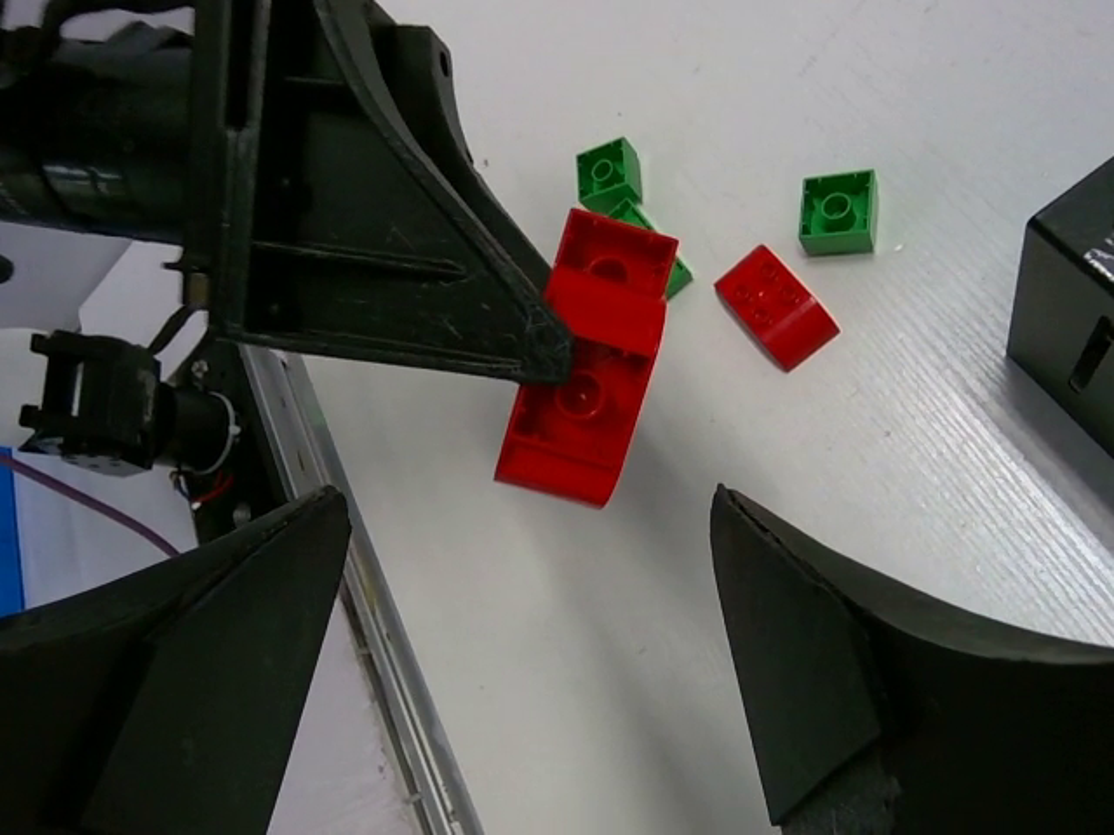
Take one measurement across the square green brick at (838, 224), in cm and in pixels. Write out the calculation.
Actual span ≈ 3.7 cm
Opposite edges: (838, 174), (838, 253)
Span in the image = 253 − 174 = 79 px
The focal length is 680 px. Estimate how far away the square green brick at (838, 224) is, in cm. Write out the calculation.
Depth = focal length × actual span / span in the image = 680 × 3.7 / 79 = 31.8 cm
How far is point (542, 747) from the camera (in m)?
0.365
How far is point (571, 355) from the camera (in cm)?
16.7
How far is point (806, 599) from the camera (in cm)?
9.4
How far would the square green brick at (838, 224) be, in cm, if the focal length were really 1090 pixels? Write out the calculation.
Depth = focal length × actual span / span in the image = 1090 × 3.7 / 79 = 51.1 cm
